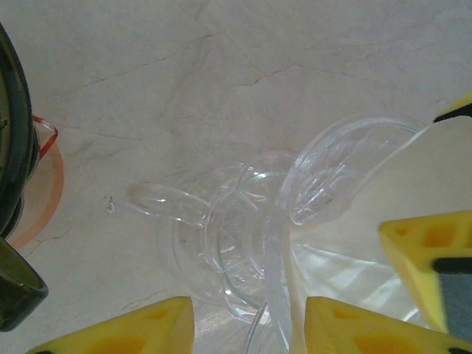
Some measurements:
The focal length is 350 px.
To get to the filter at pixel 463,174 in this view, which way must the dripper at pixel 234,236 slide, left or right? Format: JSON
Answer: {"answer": "right"}
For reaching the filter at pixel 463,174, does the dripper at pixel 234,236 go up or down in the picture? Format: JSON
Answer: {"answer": "up"}
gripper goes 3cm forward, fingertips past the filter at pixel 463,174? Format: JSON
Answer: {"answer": false}
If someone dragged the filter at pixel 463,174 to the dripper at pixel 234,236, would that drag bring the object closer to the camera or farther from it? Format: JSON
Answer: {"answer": "farther"}
